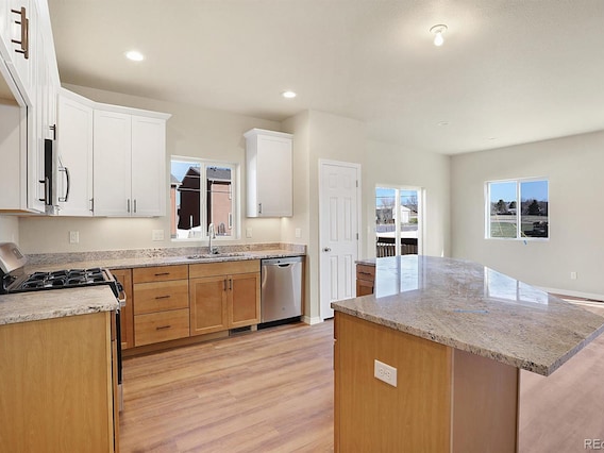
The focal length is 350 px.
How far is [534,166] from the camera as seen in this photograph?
6.00 meters

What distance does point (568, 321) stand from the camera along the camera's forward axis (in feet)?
4.22

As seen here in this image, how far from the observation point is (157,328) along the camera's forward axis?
11.2 ft

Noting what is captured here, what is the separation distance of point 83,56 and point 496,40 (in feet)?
10.9

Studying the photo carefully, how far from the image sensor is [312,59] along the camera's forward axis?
2967 millimetres

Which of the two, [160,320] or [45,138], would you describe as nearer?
[45,138]

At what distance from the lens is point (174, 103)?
13.3ft

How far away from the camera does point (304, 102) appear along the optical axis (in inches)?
160

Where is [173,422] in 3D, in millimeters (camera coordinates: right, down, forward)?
(-815, 1252, 2254)

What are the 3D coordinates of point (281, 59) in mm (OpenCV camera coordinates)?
(-173, -1425, 2974)

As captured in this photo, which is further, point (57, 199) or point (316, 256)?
point (316, 256)

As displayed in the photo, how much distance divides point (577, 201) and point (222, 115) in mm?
5627

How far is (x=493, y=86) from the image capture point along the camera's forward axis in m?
3.52

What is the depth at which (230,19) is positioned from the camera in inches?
94.8

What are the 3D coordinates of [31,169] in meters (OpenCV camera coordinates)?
(-1.14, -0.24, 1.51)

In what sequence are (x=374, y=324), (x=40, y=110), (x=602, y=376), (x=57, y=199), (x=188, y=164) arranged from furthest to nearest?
(x=188, y=164) → (x=602, y=376) → (x=57, y=199) → (x=40, y=110) → (x=374, y=324)

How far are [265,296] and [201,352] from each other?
0.94 meters

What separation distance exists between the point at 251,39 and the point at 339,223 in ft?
8.32

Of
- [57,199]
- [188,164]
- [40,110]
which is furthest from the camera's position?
[188,164]

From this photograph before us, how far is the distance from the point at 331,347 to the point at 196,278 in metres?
1.55

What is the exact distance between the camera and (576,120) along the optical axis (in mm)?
4684

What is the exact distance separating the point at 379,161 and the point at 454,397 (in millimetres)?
5293

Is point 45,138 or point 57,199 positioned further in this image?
point 57,199
